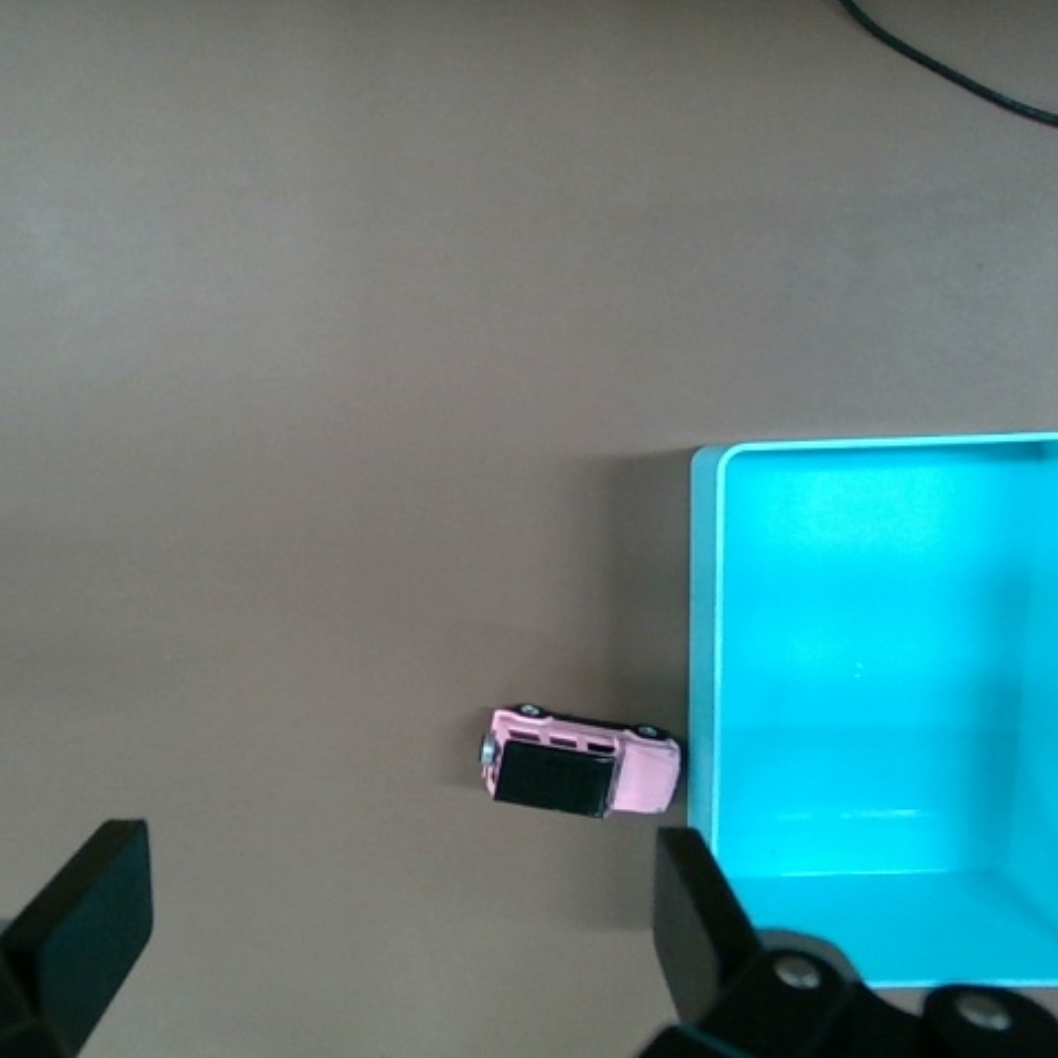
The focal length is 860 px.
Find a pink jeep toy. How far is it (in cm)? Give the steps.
Location: (546, 759)
Edges: (481, 746), (676, 780)
Size in pixels = √((676 - 481)² + (780 - 746)²) = 198 px
Physical size ≈ 12.6 cm
Depth = focal length · physical size / size in pixels = 860 · 12.6 / 198 = 54.7 cm
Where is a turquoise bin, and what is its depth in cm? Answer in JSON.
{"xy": [932, 613], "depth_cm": 55.3}
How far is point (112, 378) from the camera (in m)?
0.54
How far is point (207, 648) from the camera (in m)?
0.57
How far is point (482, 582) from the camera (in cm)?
55.6
